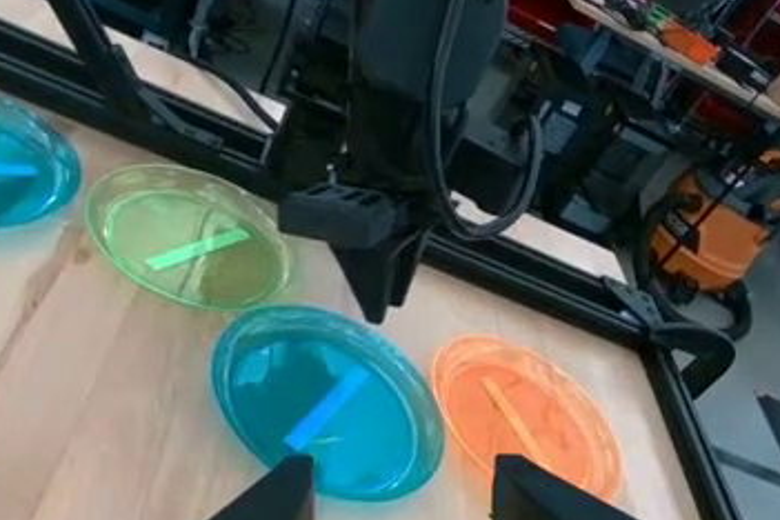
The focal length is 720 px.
1. How far does the TCP still need to travel forward to reach the level of the orange plate near x=521, y=412 (centimetres)?
~39.2 cm.
2. The orange plate near x=521, y=412 is on the left or the right of the end effector?
Right.
3. From the wrist camera view, how far is the blue plate near x=323, y=392 from the fingertips (centimetres)?
~35.2 cm.
